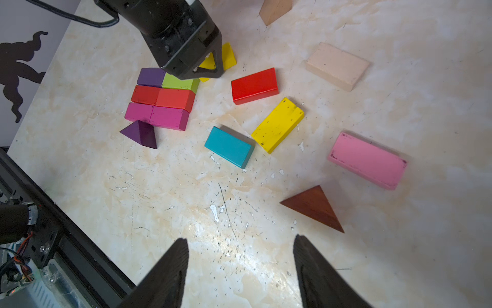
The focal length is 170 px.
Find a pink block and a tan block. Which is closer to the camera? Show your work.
Pink block: at (376, 165), depth ≈ 16.7 cm
Tan block: at (340, 67), depth ≈ 19.8 cm
Depths: 16.7 < 19.8
Closer: pink block
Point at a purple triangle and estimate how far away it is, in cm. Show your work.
Location: (139, 131)
Edges: (137, 142), (147, 123)
Span in the image = √((147 − 137)² + (142 − 123)²) = 21 px
Physical span ≈ 3.5 cm
Distance = focal length × physical span / span in the image = 170 × 3.5 / 21 = 28.3 cm
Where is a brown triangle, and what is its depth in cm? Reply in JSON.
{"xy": [310, 202], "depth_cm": 16.5}
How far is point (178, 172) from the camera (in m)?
0.26
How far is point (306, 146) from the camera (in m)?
0.20
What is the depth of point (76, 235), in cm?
30.0
